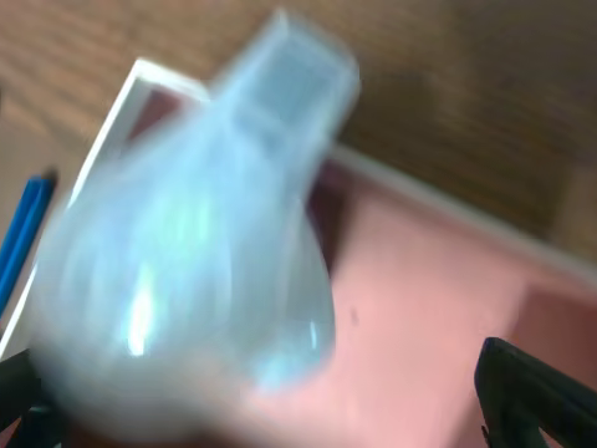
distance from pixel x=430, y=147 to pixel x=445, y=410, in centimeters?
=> 13.7 centimeters
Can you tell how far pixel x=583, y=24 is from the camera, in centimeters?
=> 21.7 centimeters
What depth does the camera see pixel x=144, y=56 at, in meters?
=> 0.221 meters
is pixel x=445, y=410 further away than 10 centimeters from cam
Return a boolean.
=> true
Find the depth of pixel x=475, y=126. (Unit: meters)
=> 0.218 meters
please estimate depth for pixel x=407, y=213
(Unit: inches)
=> 8.5 inches
